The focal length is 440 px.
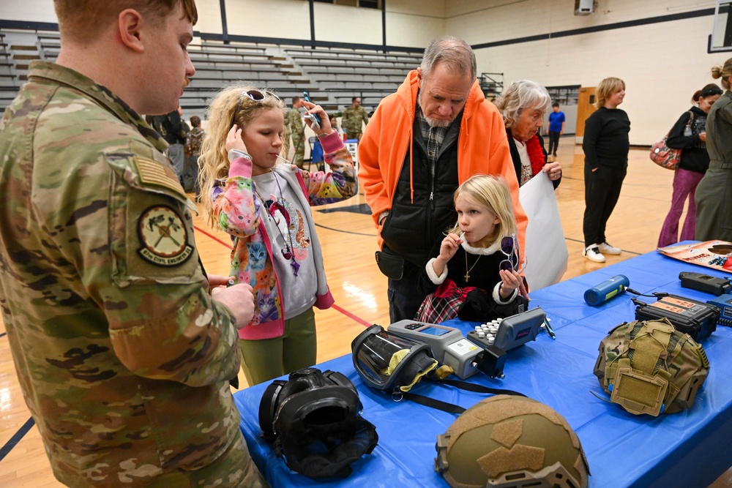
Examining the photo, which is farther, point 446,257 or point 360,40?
point 360,40

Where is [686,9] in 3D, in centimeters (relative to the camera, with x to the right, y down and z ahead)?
(894, -653, 1230)

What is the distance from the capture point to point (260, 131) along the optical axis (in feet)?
5.05

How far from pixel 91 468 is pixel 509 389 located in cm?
109

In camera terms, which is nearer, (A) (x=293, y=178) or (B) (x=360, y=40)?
(A) (x=293, y=178)

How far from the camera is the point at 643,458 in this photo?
1.08 metres

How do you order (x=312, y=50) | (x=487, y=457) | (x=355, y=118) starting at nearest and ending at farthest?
(x=487, y=457) → (x=355, y=118) → (x=312, y=50)

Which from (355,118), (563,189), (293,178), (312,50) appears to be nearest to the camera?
(293,178)

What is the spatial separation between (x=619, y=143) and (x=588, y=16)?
1373 centimetres

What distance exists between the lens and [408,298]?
214 cm

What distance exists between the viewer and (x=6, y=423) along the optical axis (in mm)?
2203

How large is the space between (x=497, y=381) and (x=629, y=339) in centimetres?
42

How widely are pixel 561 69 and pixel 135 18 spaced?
17920mm

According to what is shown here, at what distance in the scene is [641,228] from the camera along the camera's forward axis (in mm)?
5348

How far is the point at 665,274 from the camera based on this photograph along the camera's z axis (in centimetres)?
235

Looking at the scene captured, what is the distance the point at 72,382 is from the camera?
74 centimetres

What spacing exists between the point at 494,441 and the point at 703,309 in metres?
1.24

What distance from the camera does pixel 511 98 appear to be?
243cm

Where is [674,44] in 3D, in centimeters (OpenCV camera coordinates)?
(892, -578, 1276)

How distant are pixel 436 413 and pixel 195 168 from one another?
8478 millimetres

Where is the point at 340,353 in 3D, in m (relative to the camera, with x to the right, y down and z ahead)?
(-0.16, 0.69, 2.77)

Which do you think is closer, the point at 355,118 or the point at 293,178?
the point at 293,178

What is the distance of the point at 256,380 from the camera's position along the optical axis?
1.70 m
